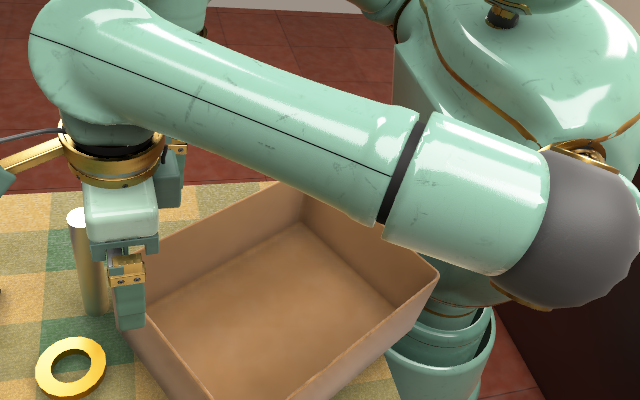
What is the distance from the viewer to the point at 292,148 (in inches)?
11.50

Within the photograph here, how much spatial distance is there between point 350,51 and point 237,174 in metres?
1.20

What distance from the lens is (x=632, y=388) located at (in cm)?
137.3

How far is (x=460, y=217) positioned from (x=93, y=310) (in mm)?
599

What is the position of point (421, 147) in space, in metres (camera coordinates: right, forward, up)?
(0.051, 0.275, 0.026)

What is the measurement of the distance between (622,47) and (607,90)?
77 millimetres

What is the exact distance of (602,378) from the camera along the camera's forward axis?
146.2 cm

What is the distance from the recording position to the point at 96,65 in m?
0.31

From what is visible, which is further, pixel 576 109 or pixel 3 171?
pixel 576 109

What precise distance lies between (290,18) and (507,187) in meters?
3.02

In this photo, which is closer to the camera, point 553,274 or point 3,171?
point 553,274

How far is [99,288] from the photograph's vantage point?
70.4cm

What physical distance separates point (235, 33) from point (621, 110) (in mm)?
2521

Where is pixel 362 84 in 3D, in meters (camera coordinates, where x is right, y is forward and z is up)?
(0.212, 2.758, 0.577)

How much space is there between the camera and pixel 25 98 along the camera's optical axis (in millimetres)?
2215

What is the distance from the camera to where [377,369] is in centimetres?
76.5

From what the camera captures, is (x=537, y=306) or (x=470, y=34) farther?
(x=470, y=34)

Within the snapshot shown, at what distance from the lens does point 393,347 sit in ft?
3.60

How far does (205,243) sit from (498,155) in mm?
547

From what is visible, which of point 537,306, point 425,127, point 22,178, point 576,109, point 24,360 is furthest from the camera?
point 22,178

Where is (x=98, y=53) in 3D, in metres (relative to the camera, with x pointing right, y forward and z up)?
(-0.122, 0.305, 0.081)

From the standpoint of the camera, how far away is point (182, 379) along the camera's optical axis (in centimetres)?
60.1

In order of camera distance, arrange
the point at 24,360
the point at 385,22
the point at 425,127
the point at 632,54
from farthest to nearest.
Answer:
the point at 385,22
the point at 24,360
the point at 632,54
the point at 425,127
